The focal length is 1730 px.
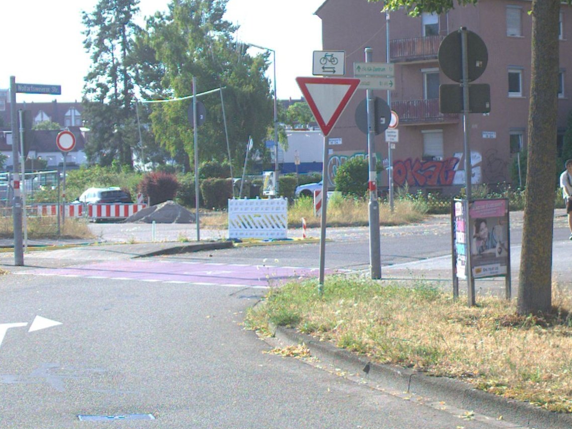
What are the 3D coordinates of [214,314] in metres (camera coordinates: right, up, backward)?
(-0.84, -1.18, -20.46)

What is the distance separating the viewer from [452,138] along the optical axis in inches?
3085

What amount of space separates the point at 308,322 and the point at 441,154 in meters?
61.8

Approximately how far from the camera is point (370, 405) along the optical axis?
470 inches

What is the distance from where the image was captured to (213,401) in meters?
12.2

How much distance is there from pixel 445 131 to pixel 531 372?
66.4m

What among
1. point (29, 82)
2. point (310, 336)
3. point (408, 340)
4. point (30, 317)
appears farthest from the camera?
point (29, 82)

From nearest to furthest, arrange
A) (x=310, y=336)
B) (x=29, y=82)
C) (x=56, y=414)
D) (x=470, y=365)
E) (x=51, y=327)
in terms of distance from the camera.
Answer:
(x=56, y=414)
(x=470, y=365)
(x=310, y=336)
(x=51, y=327)
(x=29, y=82)

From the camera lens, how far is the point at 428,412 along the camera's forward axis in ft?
37.7

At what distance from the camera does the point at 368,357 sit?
1392 centimetres

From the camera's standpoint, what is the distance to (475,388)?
38.3 ft

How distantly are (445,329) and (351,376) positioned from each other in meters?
2.82

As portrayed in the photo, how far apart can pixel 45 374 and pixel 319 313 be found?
479 cm

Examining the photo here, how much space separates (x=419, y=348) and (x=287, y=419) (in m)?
3.36

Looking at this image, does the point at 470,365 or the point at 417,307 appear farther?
the point at 417,307

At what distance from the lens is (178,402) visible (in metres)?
12.2

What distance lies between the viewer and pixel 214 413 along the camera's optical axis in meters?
11.6

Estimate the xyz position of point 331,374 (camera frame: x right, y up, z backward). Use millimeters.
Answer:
(365, -1269, -13818)

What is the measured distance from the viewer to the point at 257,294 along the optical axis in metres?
23.8

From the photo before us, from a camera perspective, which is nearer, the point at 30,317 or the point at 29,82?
the point at 30,317

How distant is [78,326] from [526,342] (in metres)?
5.68

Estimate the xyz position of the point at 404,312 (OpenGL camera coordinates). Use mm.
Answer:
(1284, -1051, -18651)

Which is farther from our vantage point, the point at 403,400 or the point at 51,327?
the point at 51,327
